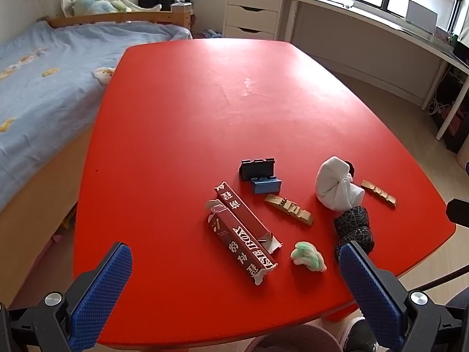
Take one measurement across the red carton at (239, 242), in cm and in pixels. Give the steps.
Real span ≈ 2.6 cm
Opposite edges: (229, 251), (250, 234)
Span in the image = √((250 - 229)² + (251 - 234)²) = 27 px
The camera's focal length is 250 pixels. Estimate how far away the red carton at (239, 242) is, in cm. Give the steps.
Depth = focal length · real span / span in the image = 250 · 2.6 / 27 = 24.1 cm
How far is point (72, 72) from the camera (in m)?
0.61
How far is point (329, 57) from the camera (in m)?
1.83
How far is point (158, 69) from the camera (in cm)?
50.3
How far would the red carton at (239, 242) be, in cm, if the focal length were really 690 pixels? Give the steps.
Depth = focal length · real span / span in the image = 690 · 2.6 / 27 = 66.4 cm
